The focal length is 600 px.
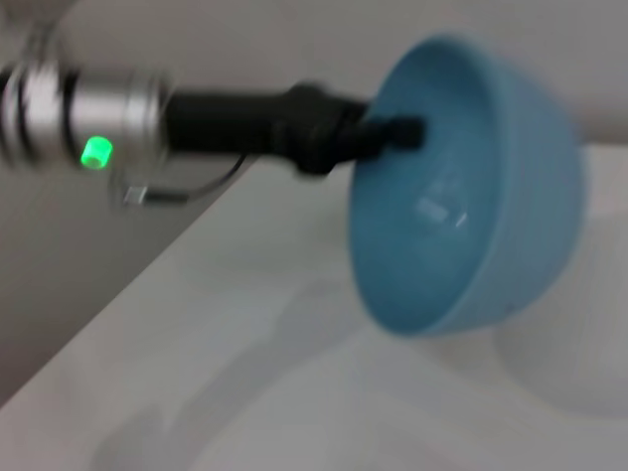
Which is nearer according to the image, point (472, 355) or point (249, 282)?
point (472, 355)

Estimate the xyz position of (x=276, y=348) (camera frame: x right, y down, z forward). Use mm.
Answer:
(-30, 90, 481)

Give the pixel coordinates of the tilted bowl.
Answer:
(463, 194)

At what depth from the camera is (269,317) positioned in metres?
0.517

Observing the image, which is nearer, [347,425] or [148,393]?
[347,425]

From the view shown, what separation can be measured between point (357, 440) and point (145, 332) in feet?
1.050

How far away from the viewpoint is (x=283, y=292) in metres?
0.533

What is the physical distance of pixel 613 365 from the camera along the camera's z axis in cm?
31.7

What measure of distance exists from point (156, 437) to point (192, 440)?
0.044 meters

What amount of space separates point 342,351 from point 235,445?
101 millimetres

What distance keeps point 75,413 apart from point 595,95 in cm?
53.8

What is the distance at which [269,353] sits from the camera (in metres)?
0.482

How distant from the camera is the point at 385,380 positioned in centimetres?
39.5

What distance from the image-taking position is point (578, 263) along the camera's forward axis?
377mm

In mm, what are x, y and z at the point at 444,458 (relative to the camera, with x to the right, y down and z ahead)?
(71, 122, 331)

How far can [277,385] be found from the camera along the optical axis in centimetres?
45.0

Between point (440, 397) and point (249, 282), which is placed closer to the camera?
point (440, 397)

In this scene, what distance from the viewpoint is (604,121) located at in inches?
18.89
